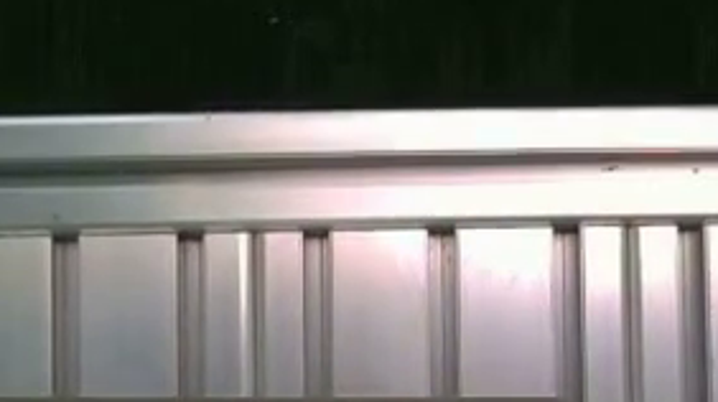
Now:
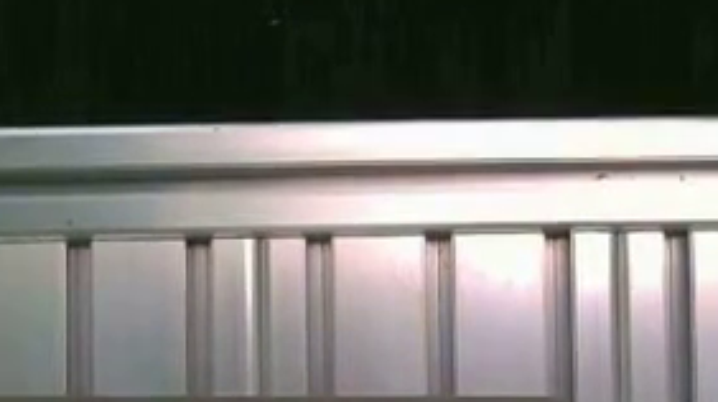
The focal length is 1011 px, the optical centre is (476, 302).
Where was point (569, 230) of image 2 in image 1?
[578, 224]
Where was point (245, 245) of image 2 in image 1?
[239, 240]
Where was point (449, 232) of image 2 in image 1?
[452, 227]
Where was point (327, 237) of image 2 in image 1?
[325, 232]
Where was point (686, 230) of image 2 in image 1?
[700, 224]
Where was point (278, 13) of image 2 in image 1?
[277, 12]
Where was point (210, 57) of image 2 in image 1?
[208, 56]
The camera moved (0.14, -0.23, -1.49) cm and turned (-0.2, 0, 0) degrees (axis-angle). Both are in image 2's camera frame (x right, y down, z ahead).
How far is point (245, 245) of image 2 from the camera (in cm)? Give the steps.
Match in image 1: (239, 240)
Lens distortion: small
With the camera's turn undone = (239, 240) rotated by (0.2, 0, 0) degrees = (239, 236)
Parallax in y = 236 - 245 = -9 px, too small to triangulate
Estimated depth ≈ 33.2 cm
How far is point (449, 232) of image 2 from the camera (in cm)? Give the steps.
Match in image 1: (452, 227)
Lens distortion: small
With the camera's turn undone = (452, 227) rotated by (0.2, 0, 0) degrees = (452, 223)
Parallax in y = 223 - 232 = -9 px, too small to triangulate
Estimated depth ≈ 33.5 cm
